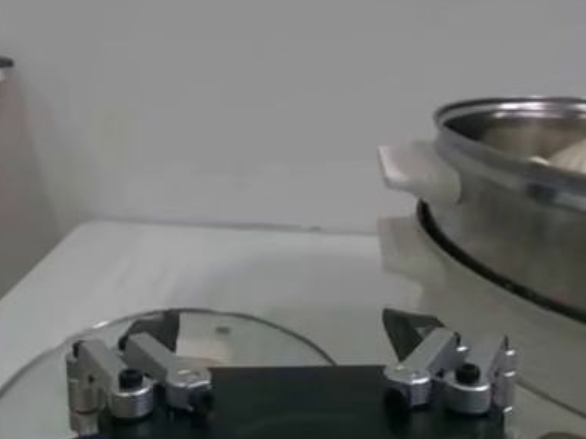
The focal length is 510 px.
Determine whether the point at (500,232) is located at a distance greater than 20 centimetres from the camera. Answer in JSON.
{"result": true}
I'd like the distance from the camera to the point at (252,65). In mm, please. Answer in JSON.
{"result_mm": 628}
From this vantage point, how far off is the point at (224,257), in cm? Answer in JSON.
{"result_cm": 62.7}
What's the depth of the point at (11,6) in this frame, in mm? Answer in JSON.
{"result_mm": 611}
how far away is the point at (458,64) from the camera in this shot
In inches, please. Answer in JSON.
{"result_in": 24.3}
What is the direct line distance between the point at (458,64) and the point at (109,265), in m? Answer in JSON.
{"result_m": 0.483}
